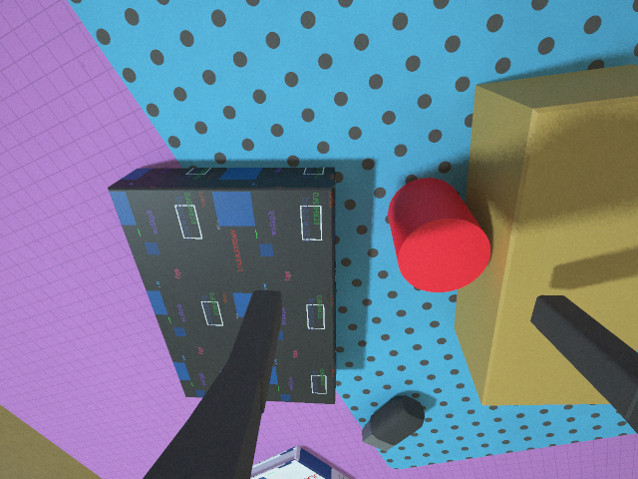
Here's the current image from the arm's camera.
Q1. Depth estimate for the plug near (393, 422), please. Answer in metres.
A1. 0.229 m

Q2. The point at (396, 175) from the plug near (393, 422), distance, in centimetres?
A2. 16.9 cm

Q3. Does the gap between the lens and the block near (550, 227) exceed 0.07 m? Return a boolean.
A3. true

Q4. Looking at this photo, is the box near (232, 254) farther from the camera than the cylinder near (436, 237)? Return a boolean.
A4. true

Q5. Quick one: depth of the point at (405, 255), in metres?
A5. 0.133 m

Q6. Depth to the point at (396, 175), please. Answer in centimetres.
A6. 15.8 cm

